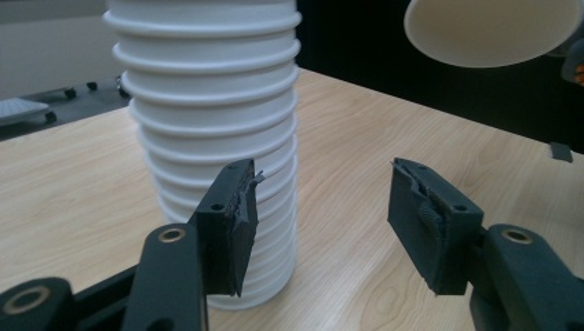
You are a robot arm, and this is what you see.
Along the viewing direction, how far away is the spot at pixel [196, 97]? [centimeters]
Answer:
about 12.1 centimeters
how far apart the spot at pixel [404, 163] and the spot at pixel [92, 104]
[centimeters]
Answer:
about 223.5 centimeters
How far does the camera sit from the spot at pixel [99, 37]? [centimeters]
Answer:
about 128.5 centimeters
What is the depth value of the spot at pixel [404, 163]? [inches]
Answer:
about 3.8 inches
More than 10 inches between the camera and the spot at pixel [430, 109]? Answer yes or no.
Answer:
yes
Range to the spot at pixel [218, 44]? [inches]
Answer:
about 4.5 inches
